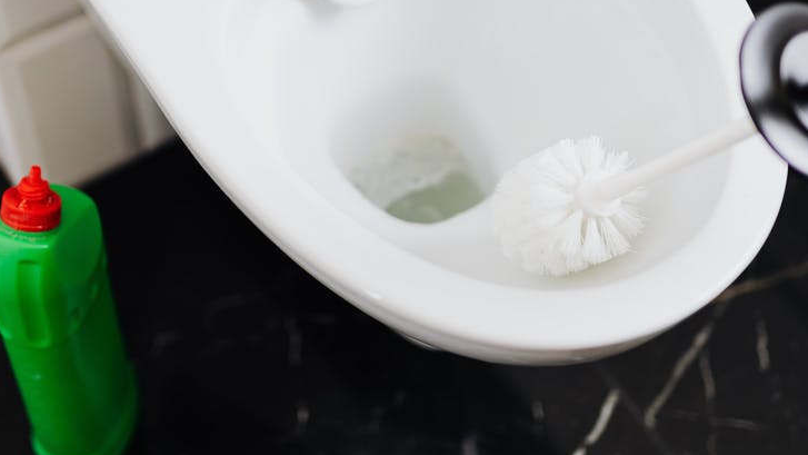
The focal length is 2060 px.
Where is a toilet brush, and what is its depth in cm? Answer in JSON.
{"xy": [779, 102], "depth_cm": 105.2}
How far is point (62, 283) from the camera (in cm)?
135.4
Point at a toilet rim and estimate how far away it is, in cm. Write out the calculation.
Pixel: (431, 282)
Endpoints: (175, 127), (772, 223)
Size in the image = √((772 - 175)² + (223 - 127)²) = 605 px
Physical size ≈ 35.7 cm
Depth = focal length × physical size / size in the image = 2060 × 35.7 / 605 = 121.6 cm
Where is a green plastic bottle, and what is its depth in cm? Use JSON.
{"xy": [59, 326], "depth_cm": 137.8}
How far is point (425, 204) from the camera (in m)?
1.509
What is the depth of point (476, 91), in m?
1.474
